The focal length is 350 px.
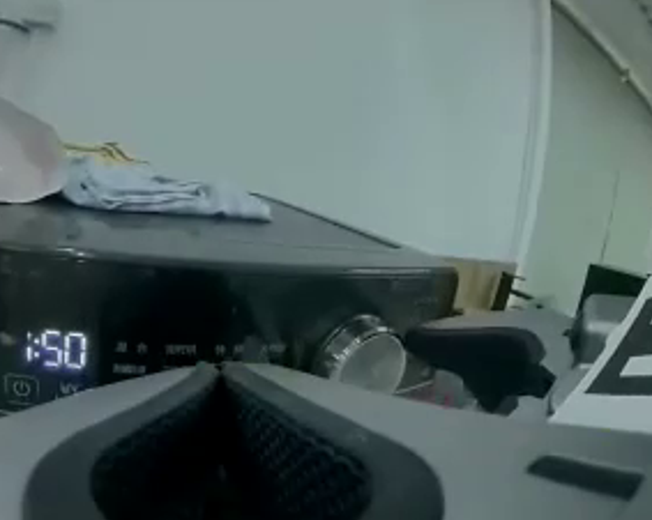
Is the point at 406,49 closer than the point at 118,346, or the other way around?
the point at 118,346

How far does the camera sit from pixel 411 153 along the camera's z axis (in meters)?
1.200

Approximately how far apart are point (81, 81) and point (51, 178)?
2.160 feet

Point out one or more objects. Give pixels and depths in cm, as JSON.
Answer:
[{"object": "dial", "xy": [355, 350], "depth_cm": 21.1}, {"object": "lit display", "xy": [54, 350], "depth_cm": 13.6}]

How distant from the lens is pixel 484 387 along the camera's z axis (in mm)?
212

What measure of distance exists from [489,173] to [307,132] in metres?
0.883

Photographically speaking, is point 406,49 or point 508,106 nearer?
point 406,49

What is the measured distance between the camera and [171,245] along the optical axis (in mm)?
180

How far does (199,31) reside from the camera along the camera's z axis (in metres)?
0.732

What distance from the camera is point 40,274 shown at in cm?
12.5

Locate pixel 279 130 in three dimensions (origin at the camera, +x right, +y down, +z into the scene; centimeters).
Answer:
(-11.6, -36.3, 93.0)

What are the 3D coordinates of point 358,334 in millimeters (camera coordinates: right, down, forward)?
(20, 44, 215)

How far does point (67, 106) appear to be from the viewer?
24.47 inches

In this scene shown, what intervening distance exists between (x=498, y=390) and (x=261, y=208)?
241 mm

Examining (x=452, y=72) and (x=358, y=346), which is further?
(x=452, y=72)

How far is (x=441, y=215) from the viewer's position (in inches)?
53.52

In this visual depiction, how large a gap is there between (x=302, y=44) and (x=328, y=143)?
301 mm

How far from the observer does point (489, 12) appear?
1259 millimetres
